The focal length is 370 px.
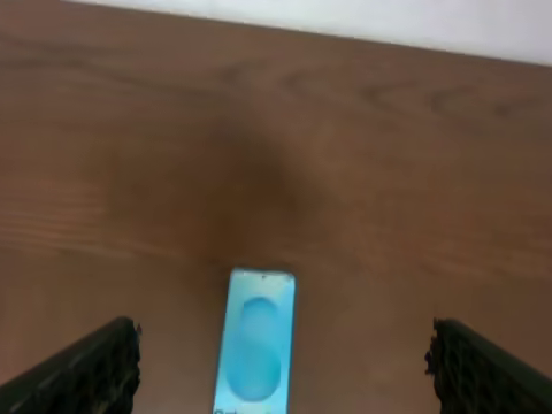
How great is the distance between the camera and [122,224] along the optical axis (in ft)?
1.307

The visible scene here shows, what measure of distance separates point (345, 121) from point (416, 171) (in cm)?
11.3

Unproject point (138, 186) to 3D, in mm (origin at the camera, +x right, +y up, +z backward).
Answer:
(-152, 22, -417)

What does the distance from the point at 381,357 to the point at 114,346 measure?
34.8 centimetres

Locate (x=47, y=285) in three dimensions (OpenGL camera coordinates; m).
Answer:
(-0.222, -0.076, -0.365)

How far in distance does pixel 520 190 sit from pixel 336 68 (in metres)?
0.297

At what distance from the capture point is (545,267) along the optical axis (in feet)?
1.454

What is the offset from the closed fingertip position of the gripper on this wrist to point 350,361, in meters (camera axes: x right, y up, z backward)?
(0.074, -0.122, -0.278)

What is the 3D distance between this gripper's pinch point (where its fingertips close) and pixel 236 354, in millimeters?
284

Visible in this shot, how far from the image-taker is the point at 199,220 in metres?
0.411

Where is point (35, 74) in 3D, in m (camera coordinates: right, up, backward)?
(-0.294, 0.162, -0.458)

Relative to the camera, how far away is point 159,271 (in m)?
0.384

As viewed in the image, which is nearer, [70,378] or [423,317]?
[70,378]

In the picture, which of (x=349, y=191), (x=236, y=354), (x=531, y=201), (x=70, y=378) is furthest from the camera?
(x=531, y=201)

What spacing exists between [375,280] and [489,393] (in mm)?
348

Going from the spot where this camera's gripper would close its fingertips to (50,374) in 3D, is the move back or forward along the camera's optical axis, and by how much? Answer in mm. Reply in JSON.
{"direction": "back", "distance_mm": 31}

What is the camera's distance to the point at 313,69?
20.42 inches

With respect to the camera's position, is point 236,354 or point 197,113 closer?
point 236,354

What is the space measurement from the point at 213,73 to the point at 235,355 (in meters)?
0.350

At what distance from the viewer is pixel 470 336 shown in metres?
0.079

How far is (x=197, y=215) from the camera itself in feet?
1.355

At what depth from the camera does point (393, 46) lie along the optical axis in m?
0.558

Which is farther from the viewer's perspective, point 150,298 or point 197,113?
point 197,113

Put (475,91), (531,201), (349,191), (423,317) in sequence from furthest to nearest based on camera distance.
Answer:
(475,91)
(531,201)
(349,191)
(423,317)

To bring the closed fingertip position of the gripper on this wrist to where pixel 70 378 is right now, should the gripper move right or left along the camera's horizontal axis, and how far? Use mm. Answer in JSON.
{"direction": "left", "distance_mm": 39}

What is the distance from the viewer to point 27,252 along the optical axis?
375mm

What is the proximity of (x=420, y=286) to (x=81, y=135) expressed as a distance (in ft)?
1.388
